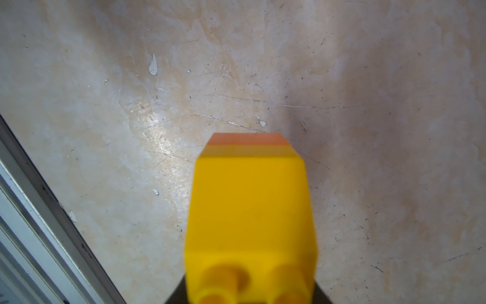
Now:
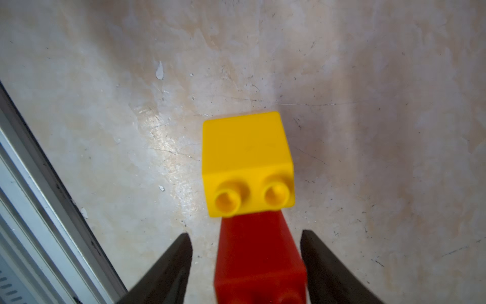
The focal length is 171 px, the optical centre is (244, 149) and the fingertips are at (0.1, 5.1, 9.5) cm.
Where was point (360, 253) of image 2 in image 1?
[360, 260]
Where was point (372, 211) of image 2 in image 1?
[375, 218]
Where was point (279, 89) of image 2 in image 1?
[285, 89]
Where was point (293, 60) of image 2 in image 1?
[301, 58]
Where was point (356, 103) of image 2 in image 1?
[366, 106]
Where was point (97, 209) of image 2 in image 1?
[86, 213]
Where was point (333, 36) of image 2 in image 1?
[346, 33]
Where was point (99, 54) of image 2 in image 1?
[84, 44]
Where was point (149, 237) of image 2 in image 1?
[143, 242]
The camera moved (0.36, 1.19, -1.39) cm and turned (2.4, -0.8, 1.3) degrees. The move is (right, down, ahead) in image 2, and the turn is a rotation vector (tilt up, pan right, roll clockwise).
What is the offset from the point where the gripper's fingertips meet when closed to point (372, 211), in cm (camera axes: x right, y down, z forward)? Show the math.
In image 1: (375, 218)
Lens distortion: small
With the camera's turn undone = (375, 218) rotated by (-2.4, 0.8, -1.3) degrees = (383, 224)
Shift in y = 224 − 211 = 13 px
Pixels from centre = 224 − 149 = 75 px
Depth = (focal length × move down − pixels from centre × move ahead) ÷ shift = (171 × 1.19 − 75 × (-1.39)) ÷ 13 = (203.49 − (-104.25)) ÷ 13 = 307.74 ÷ 13 = 23.7 cm
Right of the camera ≈ 17.8 cm
Down from the camera ≈ 8.1 cm
Offset = (right, down, depth) − fingertips = (17.8, 8.1, 23.7) − (0.1, 5.1, 9.5) = (17.7, 3.0, 14.2) cm
Between the fingers? no
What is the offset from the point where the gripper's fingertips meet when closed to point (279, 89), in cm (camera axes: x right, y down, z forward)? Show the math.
In image 1: (285, 89)
Lens distortion: small
With the camera's turn undone = (285, 89) rotated by (-2.4, 0.8, -1.3) degrees = (286, 96)
Shift in x = 286 − 279 = 7 px, too small to triangulate
Estimated depth ≈ 19.3 cm
Right of the camera ≈ 4.0 cm
Down from the camera ≈ -6.3 cm
Offset = (right, down, depth) − fingertips = (4.0, -6.3, 19.3) − (0.1, 5.1, 9.5) = (3.9, -11.4, 9.8) cm
Between the fingers? no
